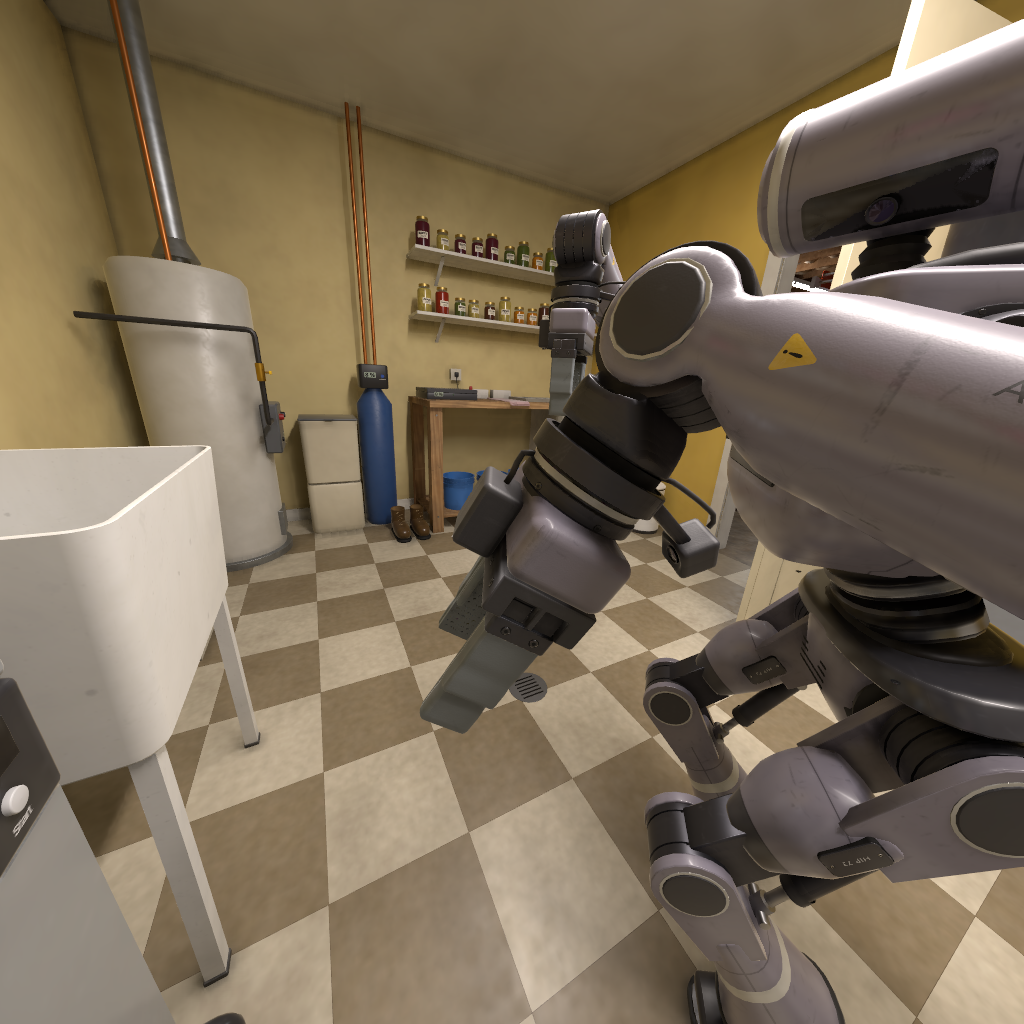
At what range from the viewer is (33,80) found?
1.444m

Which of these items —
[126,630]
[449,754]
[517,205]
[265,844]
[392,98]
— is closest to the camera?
[126,630]

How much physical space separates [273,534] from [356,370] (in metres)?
1.249

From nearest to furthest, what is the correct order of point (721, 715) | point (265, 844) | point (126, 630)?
1. point (126, 630)
2. point (265, 844)
3. point (721, 715)

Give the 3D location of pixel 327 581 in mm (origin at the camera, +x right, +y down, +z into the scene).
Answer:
(-966, 364, 1961)

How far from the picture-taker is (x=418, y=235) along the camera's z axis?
7.764 ft

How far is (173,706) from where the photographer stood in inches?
21.64

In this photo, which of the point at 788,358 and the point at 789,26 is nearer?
the point at 788,358

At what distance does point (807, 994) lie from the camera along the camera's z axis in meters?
0.539

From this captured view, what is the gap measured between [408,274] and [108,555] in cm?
277.0

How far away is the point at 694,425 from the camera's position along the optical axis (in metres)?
0.171

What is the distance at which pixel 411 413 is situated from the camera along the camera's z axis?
282.5 cm

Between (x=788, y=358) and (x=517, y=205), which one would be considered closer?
(x=788, y=358)

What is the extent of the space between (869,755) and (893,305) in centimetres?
62.3

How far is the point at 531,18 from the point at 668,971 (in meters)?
3.020

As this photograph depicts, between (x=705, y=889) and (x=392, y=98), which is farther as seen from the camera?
(x=392, y=98)

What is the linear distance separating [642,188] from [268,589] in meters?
3.661

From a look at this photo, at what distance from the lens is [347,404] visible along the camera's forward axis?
2670 millimetres

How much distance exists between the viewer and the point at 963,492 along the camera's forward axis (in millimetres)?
88

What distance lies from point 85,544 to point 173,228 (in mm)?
2138

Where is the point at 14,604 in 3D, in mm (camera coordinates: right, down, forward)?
(-512, 95, 386)

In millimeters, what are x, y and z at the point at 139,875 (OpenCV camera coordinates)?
(-792, 773, 796)

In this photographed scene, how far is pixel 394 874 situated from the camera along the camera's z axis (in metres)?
0.818
